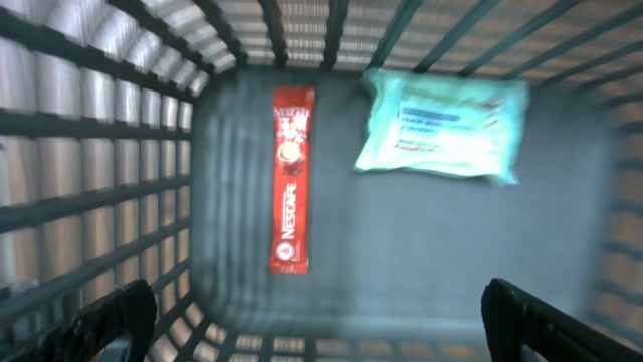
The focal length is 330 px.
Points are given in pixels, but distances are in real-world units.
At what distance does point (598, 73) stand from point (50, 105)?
1.076 feet

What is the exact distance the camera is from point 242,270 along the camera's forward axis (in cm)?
28.2

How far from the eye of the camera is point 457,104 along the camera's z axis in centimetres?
24.9

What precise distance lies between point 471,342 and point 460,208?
0.383ft

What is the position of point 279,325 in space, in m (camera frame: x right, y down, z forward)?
(-0.037, 0.125, 0.283)

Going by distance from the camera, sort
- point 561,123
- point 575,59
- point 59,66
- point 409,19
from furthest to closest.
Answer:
point 561,123, point 575,59, point 409,19, point 59,66

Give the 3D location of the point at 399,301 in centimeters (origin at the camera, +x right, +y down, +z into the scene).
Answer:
(6.8, 10.5, 28.7)

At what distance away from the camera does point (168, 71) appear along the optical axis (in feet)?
0.678

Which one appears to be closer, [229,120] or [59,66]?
[59,66]

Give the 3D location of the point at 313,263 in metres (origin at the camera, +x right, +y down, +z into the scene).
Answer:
(-0.007, 0.071, 0.283)

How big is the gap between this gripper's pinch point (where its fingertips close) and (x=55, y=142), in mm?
129

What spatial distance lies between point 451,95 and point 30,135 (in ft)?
0.822

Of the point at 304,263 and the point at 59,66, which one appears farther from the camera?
the point at 304,263

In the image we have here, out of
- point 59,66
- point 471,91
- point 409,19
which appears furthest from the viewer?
point 471,91

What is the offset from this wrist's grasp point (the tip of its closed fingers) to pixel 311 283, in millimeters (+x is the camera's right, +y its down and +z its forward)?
(-8, 54, 189)

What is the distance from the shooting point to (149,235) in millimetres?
211

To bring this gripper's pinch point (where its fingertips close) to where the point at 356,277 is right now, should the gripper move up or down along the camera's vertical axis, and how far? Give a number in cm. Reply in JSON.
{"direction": "down", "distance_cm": 4.9}

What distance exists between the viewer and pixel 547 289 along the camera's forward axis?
0.948ft

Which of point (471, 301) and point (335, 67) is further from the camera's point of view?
point (471, 301)

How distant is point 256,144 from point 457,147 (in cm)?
16.0

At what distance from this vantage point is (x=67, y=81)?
0.139m

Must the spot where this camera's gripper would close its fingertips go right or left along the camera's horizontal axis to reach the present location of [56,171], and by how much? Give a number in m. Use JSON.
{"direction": "left", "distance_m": 0.113}

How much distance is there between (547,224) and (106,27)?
1.122ft

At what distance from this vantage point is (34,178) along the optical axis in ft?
0.420

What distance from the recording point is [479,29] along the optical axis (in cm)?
17.7

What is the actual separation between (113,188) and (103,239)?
1.07 inches

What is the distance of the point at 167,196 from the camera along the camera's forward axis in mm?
231
